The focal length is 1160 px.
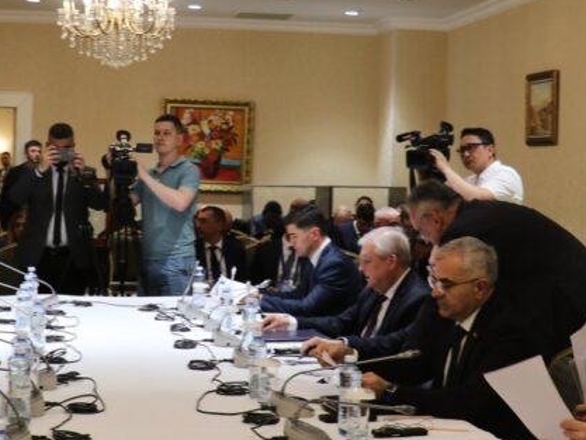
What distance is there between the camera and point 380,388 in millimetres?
3902

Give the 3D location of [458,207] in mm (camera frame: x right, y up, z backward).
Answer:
(647, 49, -4587)

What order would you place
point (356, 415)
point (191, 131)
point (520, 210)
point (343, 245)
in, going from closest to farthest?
point (356, 415) < point (520, 210) < point (343, 245) < point (191, 131)

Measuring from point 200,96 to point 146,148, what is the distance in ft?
16.7

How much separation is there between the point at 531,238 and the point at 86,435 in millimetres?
1779

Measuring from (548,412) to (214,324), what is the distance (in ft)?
9.32

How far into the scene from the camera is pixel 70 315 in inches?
238

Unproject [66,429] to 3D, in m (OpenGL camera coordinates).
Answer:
(-0.64, -0.59, -3.23)

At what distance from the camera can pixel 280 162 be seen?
42.1 ft

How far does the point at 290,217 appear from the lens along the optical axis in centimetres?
708

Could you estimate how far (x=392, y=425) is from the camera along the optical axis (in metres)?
3.32

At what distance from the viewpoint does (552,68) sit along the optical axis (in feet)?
32.6

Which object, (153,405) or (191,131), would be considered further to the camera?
(191,131)

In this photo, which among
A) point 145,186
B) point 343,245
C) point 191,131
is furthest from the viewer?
point 191,131

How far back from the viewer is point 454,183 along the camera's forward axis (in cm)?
723

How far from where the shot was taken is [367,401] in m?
3.42

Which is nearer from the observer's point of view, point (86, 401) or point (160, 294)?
point (86, 401)

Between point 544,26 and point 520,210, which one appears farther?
point 544,26

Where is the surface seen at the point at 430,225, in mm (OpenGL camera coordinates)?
(532, -22, -4540)

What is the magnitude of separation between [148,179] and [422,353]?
3.02 metres

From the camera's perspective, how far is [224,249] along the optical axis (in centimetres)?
862

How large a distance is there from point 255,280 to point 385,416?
5296mm

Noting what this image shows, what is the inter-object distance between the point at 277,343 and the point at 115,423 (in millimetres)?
1765
